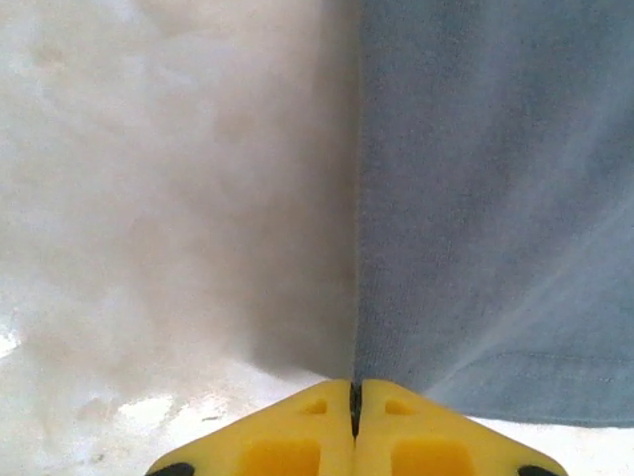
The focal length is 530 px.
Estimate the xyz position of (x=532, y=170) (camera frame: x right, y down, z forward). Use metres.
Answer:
(0.063, -0.020, 0.149)

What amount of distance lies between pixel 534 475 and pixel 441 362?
8.8 centimetres

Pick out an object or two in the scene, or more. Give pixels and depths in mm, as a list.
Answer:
- t-shirt (560, 161): 151 mm

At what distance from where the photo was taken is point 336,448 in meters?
0.069

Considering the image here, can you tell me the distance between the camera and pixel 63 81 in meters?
0.123

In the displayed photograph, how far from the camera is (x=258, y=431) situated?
74 millimetres

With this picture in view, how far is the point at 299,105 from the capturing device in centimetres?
13.6

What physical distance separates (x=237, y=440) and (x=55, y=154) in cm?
8.6

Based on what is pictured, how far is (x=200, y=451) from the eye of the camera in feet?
0.226

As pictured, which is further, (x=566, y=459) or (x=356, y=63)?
(x=566, y=459)

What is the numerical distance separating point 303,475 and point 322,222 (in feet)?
0.253

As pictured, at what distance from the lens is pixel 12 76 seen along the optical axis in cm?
12.0

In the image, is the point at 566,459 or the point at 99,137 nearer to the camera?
the point at 99,137

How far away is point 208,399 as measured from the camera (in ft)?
0.461

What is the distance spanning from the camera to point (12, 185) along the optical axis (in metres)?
0.123

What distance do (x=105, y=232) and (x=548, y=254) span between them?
0.123 meters

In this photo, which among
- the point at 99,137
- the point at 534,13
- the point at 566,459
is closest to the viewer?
the point at 99,137

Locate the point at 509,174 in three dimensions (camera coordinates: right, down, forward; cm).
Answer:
(5.6, -1.8, 14.8)
